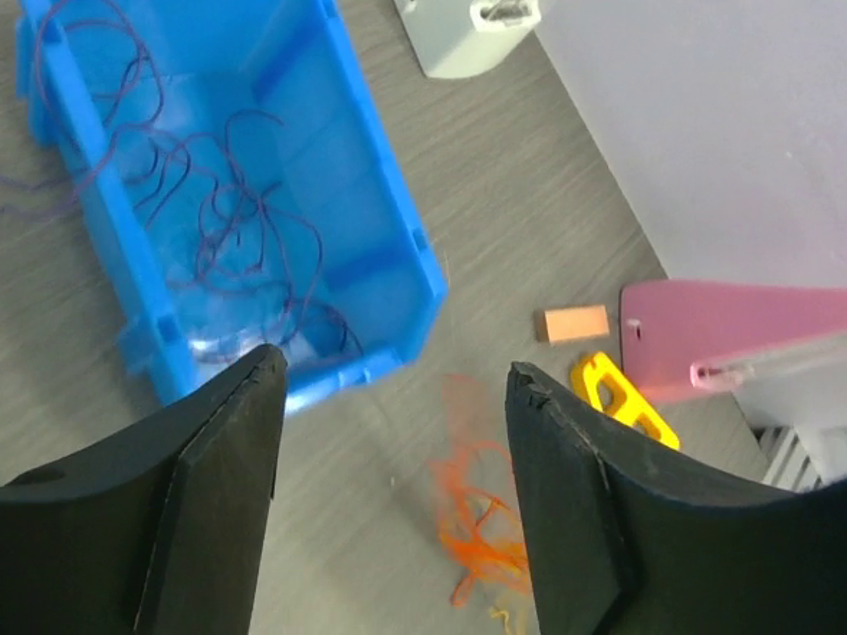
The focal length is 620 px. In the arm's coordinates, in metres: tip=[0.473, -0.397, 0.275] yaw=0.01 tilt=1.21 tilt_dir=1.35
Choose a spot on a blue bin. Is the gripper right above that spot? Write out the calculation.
Blue bin: pixel (230, 10)
Where the gripper would land: (172, 425)
Offset right in the image ~ -0.008 m, ignoring height (the point only appears right of the landing spot because of the viewpoint)
Offset up in the image ~ 0.220 m
Image right, in the arm's axes = (cos(yaw), sin(yaw)) = (cos(0.01), sin(0.01)) = (1.000, 0.010)
Image up, in the arm's axes = (-sin(yaw), cos(yaw)) = (-0.010, 1.000)
Move = offset right * image right + offset up * image up = -0.008 * (1.000, 0.010) + 0.220 * (-0.010, 1.000) = (-0.010, 0.220) m
Target = tip + move = (0.473, -0.397) + (-0.010, 0.220) = (0.463, -0.177) m
Length of the move = sqrt((-0.010)**2 + 0.220**2) = 0.220 m
Lined up (within 0.02 m)? 0.220 >= 0.02, so no
